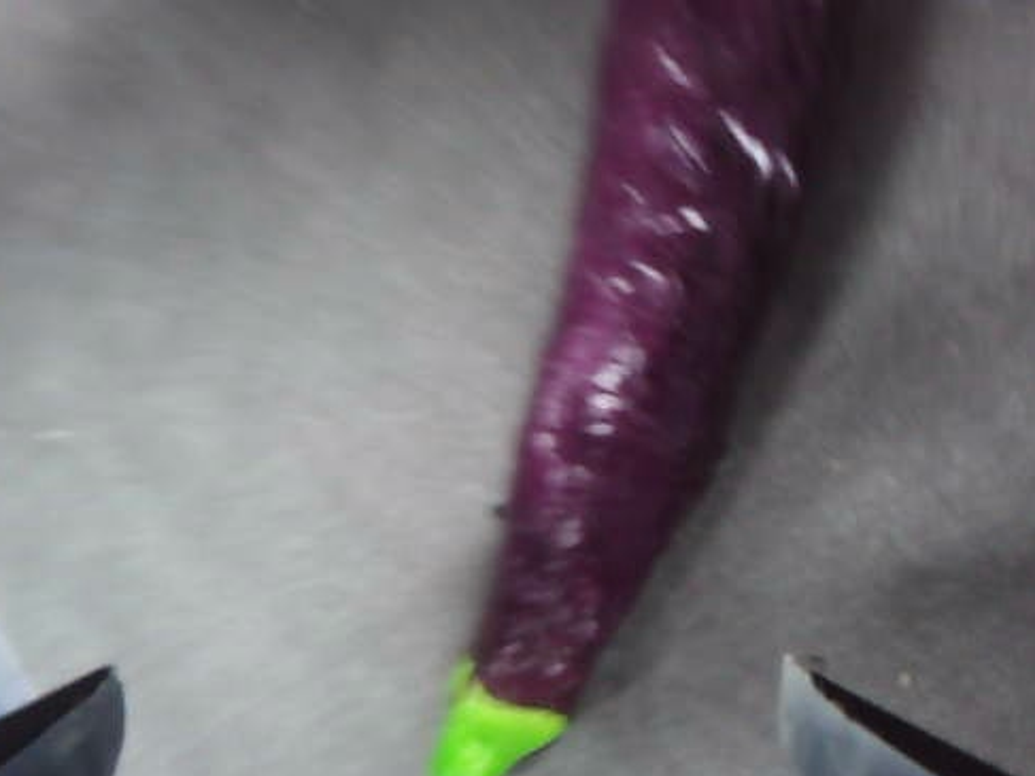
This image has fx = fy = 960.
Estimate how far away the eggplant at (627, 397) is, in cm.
16.4
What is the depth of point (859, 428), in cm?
17.5
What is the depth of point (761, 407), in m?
0.180
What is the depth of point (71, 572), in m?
0.217
